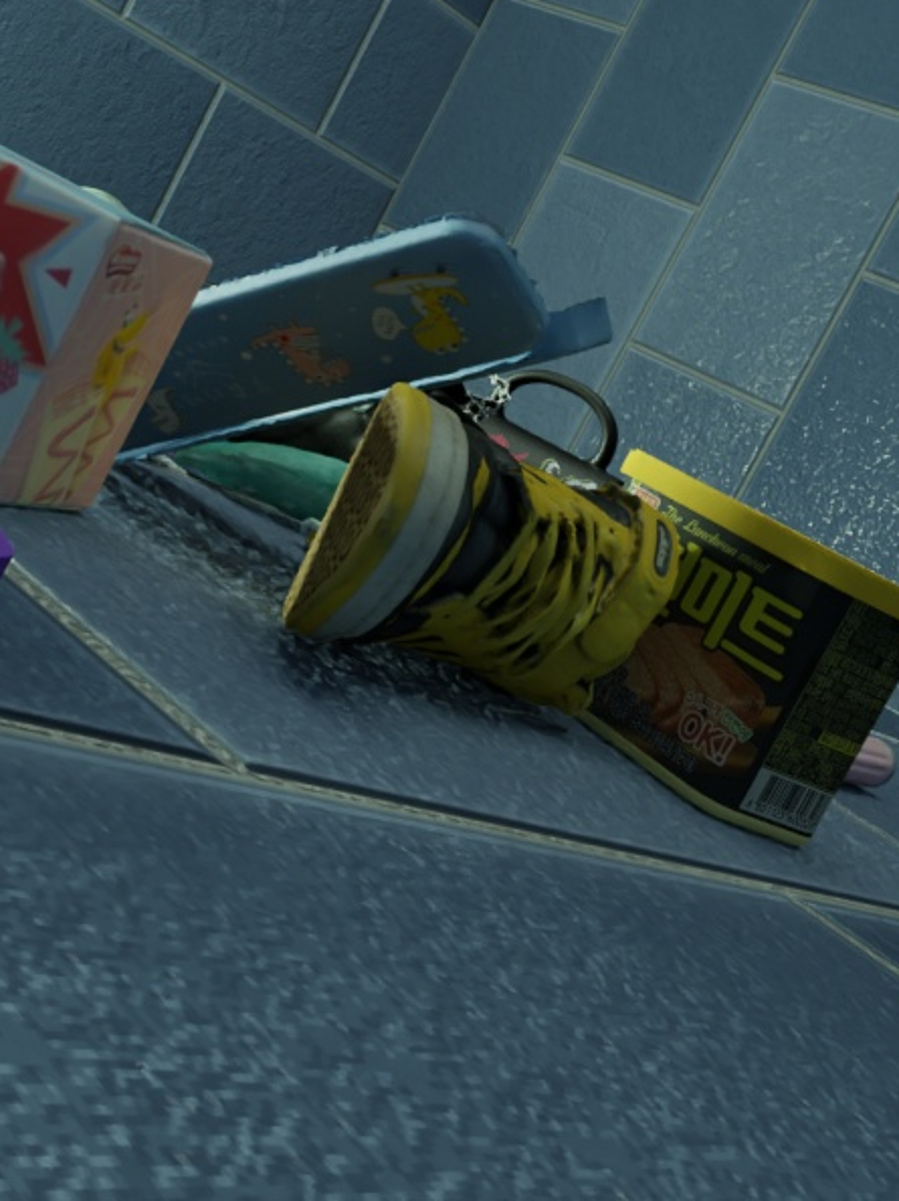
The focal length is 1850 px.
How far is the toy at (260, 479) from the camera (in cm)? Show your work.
Opposite edges: (172, 453), (332, 497)
Physical size across the line of sight ≈ 7.7 cm
Size in pixels = √((332 - 172)² + (497 - 453)²) = 166 px
Depth = focal length · physical size / size in pixels = 1850 · 7.7 / 166 = 85.8 cm
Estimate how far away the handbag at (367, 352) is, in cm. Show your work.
Opposite edges: (225, 391), (542, 302)
Physical size across the line of sight ≈ 16.8 cm
Size in pixels = √((542 - 225)² + (391 - 302)²) = 329 px
Depth = focal length · physical size / size in pixels = 1850 · 16.8 / 329 = 94.5 cm
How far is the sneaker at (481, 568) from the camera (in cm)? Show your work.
Opposite edges: (334, 491), (638, 640)
Physical size across the line of sight ≈ 11.3 cm
Size in pixels = √((638 - 334)² + (640 - 491)²) = 339 px
Depth = focal length · physical size / size in pixels = 1850 · 11.3 / 339 = 61.7 cm
